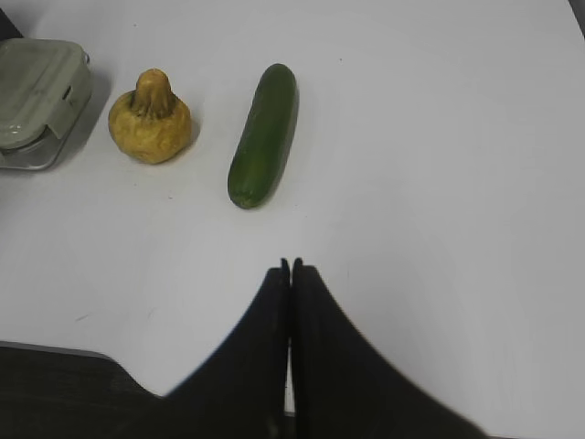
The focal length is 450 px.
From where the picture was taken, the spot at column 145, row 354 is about 32.8 centimeters away.
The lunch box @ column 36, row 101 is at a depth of 39.6 centimeters.
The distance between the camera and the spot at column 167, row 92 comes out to 39.0 centimeters.
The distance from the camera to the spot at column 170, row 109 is 39.8 centimeters.
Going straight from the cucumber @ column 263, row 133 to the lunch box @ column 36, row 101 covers 20.0 centimeters.
